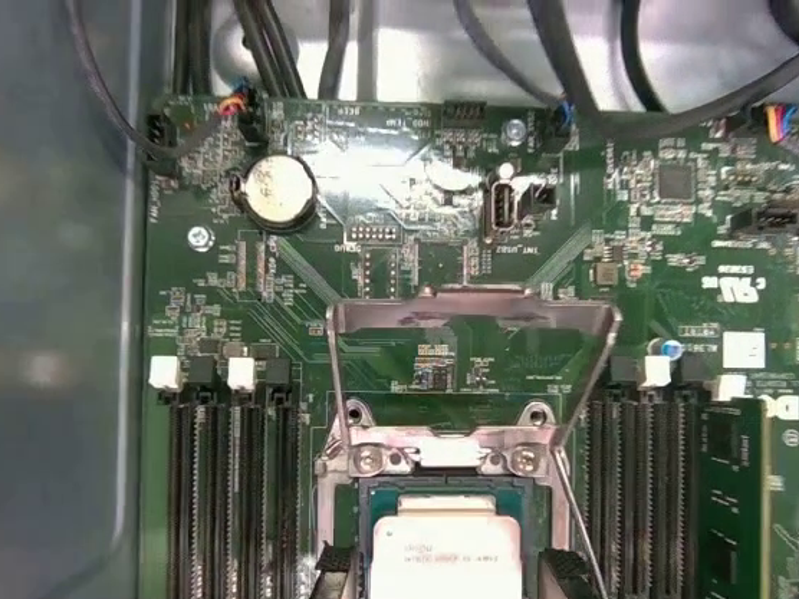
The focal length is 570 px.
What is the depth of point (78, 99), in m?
0.138
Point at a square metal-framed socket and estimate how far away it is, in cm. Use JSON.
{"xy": [447, 457], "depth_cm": 16.9}
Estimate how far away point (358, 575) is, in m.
0.153
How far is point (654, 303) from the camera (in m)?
0.180
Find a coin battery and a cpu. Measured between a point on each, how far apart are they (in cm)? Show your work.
Coin battery: at (278, 191), depth ≈ 16.8 cm
Cpu: at (447, 582), depth ≈ 16.6 cm
Gap across the image ≈ 12.5 cm
Depth gap = 16.8 - 16.6 = 0.2 cm
Distance = sqrt(gap across the image^2 + depth gap^2) = sqrt(12.5^2 + 0.2^2) = 12.5 cm
